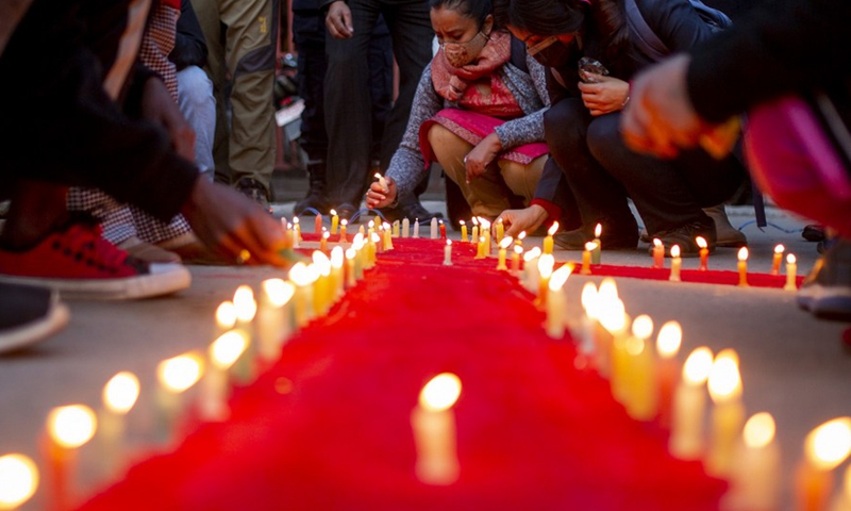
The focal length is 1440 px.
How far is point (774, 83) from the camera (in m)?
2.585
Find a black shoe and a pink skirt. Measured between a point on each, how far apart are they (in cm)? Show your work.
Black shoe: pixel (606, 238), depth ≈ 426.7 cm
Pink skirt: pixel (476, 134), depth ≈ 469.8 cm
Difference in the image plane ≈ 50.9 cm
Depth difference = 469.8 - 426.7 = 43.1 cm
Distance = √(difference in the image plane² + depth difference²) = √(50.9² + 43.1²) = 66.7 cm
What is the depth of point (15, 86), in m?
2.795
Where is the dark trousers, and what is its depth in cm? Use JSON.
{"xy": [633, 172], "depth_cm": 402.1}
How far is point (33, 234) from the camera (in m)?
3.082
